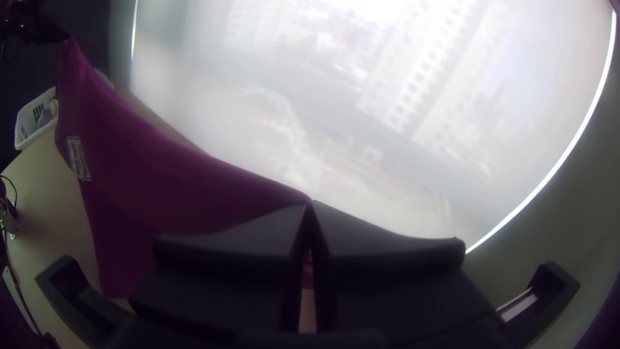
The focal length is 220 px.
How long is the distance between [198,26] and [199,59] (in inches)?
4.99

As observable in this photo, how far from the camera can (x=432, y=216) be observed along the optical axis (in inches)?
24.77

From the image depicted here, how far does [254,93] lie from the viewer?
0.677 m

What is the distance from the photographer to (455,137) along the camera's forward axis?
0.495 meters

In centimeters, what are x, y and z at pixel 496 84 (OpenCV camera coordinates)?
(45.7, -15.5, 38.4)

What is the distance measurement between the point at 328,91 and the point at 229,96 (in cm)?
35.9

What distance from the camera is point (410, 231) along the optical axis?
69.4 cm

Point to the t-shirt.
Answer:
(167, 187)

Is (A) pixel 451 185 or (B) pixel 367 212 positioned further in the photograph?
(B) pixel 367 212

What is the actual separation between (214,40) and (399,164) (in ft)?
2.339

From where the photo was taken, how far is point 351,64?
1.717ft

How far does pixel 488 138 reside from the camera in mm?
450

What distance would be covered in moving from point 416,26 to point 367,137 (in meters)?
0.324

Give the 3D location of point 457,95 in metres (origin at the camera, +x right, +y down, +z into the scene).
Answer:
(0.360, -0.130, 0.446)

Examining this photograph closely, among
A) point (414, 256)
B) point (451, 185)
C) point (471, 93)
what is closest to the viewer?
point (414, 256)

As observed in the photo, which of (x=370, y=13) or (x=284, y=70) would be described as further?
(x=284, y=70)

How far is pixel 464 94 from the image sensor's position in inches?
17.21

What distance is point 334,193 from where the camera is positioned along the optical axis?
2.420 ft
